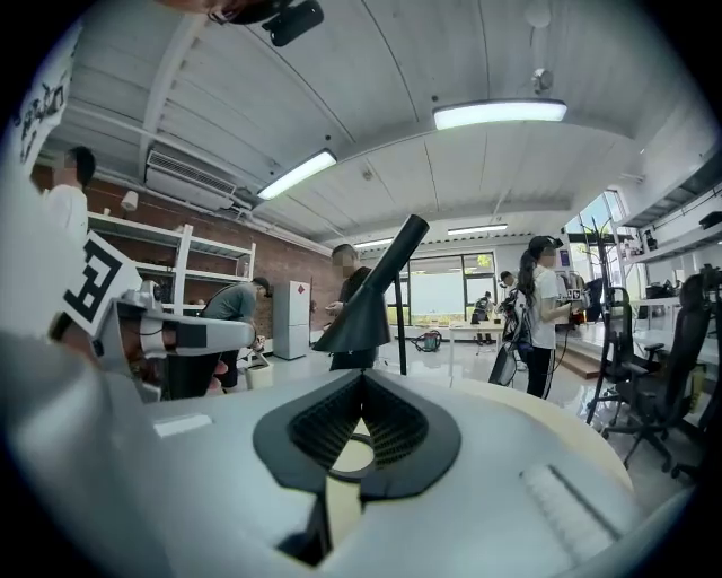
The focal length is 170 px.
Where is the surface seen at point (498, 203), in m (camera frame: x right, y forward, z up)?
(1.914, 1.920, 1.185)

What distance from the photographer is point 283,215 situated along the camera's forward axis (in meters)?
2.82

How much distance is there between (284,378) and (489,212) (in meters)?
3.89

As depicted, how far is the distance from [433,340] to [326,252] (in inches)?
123.49

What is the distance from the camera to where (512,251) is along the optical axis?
323.3cm

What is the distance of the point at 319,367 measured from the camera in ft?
7.88

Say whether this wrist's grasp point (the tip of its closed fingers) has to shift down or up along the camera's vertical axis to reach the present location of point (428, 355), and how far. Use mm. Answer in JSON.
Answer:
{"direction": "down", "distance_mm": 1246}

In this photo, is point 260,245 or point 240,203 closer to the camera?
point 240,203

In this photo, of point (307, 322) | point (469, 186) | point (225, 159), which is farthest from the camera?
point (307, 322)

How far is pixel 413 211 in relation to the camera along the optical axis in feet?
9.16

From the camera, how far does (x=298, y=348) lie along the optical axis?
107.16 inches

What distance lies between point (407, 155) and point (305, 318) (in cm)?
287.2

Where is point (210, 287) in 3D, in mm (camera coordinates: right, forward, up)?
(-2171, 1937, -7)

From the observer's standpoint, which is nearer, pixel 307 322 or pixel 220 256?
pixel 220 256

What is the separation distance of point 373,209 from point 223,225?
249.1cm

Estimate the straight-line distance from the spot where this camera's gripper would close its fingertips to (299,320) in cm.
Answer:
296.7

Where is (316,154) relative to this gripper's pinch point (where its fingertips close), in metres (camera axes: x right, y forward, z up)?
(-0.409, 1.143, 1.220)

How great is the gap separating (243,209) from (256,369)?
2185mm

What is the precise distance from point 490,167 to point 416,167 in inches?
36.27

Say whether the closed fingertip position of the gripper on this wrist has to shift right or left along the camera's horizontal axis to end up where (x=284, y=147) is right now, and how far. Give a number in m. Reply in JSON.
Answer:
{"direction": "left", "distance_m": 0.823}

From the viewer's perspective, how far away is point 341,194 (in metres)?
2.36

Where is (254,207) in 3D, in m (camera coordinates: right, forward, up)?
(-1.684, 2.225, 1.227)

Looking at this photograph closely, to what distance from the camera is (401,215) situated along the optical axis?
2.95 m

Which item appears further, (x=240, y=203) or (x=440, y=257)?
(x=440, y=257)

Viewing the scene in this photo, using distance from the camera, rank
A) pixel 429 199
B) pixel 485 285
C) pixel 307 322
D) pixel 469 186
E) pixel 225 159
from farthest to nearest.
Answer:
pixel 485 285 → pixel 307 322 → pixel 429 199 → pixel 469 186 → pixel 225 159

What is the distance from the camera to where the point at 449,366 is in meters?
2.31

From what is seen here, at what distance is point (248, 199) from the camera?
2151 millimetres
